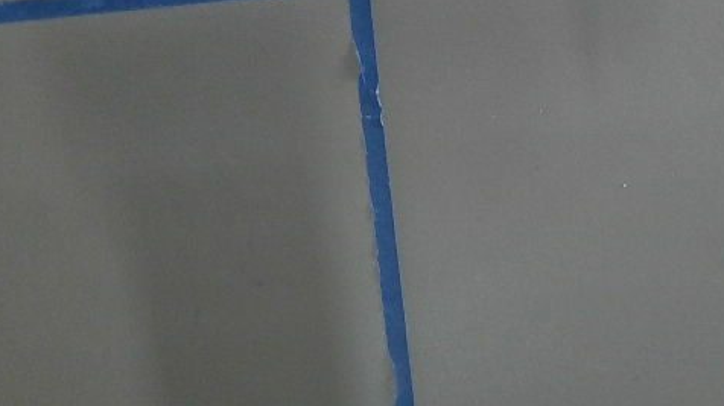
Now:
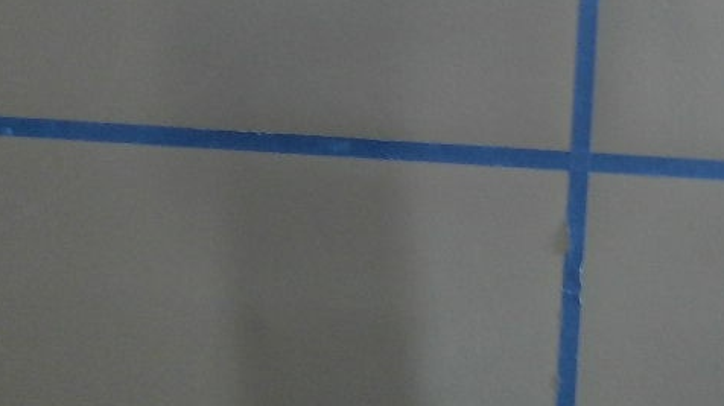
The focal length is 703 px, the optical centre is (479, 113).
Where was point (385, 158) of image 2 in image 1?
[145, 7]
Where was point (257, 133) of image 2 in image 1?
[0, 2]
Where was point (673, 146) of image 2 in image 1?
out of view
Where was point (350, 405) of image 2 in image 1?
[161, 274]
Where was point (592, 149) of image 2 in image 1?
out of view
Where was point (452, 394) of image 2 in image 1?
[266, 245]
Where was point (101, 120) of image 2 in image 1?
out of view
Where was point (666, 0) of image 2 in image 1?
out of view
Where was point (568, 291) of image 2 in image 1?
[368, 117]
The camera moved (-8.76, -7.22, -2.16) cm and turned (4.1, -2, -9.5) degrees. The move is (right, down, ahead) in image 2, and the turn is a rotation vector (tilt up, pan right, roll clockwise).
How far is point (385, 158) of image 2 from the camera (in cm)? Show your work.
Match in image 1: (145, 7)
Lens distortion: small
With the camera's turn undone = (145, 7) rotated by (-4.1, 2, 9.5) degrees = (195, 9)
Disparity in x = 195 - 385 = -190 px
Pixels from centre = 195 - 479 = -284 px
Depth = (focal length * move right - pixels from centre * move ahead) / disparity = (703 * (-8.76) - (-284) * (-2.16)) / (-190) = (-6158.28 - 613.44) / (-190) = -6771.72 / (-190) = 35.6 cm
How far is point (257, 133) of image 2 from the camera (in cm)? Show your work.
Match in image 1: (0, 2)
Lens distortion: small
With the camera's turn undone = (0, 2) rotated by (-4.1, 2, 9.5) degrees = (60, -18)
Disparity in x = 60 - 257 = -197 px
Pixels from centre = 60 - 479 = -419 px
Depth = (focal length * move right - pixels from centre * move ahead) / disparity = (703 * (-8.76) - (-419) * (-2.16)) / (-197) = (-6158.28 - 905.04) / (-197) = -7063.32 / (-197) = 35.9 cm
